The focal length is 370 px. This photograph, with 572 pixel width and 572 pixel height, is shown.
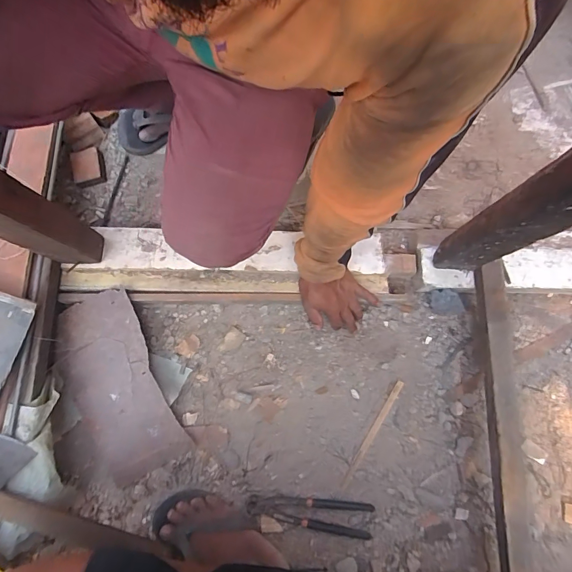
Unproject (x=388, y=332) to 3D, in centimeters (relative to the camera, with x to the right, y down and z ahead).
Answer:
(19.5, 8.8, 71.6)

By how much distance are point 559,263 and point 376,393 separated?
411 millimetres

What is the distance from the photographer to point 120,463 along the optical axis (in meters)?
0.680

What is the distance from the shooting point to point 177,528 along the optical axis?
24.98 inches

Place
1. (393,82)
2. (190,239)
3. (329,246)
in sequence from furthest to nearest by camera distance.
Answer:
(329,246) > (190,239) > (393,82)

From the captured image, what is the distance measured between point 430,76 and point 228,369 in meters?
0.611

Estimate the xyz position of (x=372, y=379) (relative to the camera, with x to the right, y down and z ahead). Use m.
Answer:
(0.164, 0.178, 0.713)

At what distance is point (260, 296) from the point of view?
2.239 ft

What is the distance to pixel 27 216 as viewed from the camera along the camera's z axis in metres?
0.475

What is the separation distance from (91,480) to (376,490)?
51.6 cm

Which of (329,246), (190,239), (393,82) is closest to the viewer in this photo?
(393,82)

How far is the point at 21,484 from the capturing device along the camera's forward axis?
571 millimetres

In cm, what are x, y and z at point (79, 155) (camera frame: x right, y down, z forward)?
(-40.0, -25.2, 72.5)

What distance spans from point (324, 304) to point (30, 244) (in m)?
0.463

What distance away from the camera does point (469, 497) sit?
0.674 m

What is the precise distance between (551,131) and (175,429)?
0.978 meters

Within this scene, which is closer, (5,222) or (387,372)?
(5,222)

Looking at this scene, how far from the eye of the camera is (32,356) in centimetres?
60.9

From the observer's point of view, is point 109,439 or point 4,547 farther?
point 109,439

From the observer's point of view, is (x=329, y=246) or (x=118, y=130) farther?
(x=118, y=130)

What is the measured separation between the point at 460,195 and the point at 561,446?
0.515 metres

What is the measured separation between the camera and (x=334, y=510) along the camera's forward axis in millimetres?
672

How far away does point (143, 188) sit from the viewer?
759 mm
